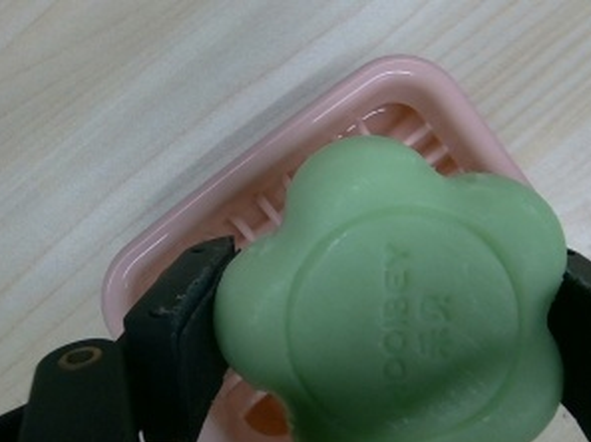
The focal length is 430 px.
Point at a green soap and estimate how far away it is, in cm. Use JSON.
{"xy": [383, 303], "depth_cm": 7.0}
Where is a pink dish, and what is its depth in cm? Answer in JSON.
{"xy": [398, 100], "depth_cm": 13.4}
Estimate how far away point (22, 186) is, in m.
0.149
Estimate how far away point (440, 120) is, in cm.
13.1
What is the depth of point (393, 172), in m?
0.071
